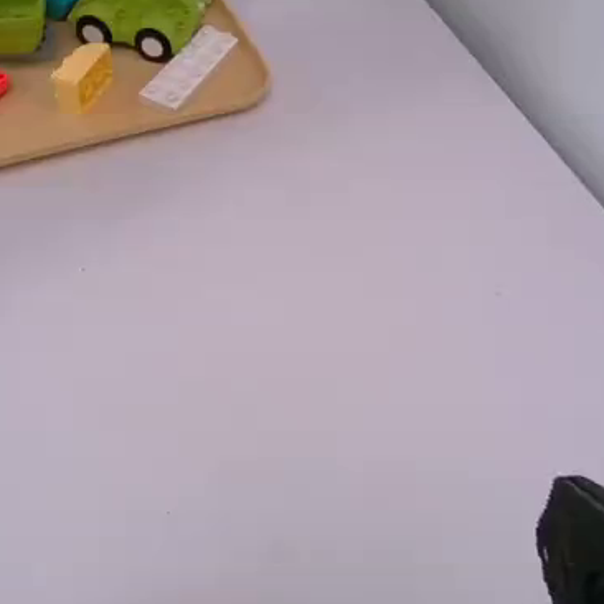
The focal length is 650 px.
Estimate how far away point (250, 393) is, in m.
0.355
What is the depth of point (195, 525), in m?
0.315
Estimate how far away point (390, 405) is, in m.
0.354
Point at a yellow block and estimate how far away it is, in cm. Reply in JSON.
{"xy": [83, 75], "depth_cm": 44.9}
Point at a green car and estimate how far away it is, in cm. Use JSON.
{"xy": [116, 12], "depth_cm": 50.1}
